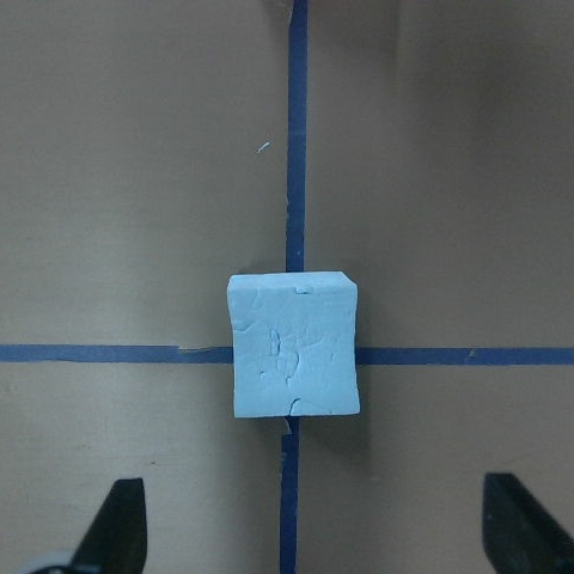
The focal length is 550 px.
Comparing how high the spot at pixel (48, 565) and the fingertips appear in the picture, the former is lower.
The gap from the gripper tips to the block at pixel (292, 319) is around 4 inches.
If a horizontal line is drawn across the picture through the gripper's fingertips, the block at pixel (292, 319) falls above it.
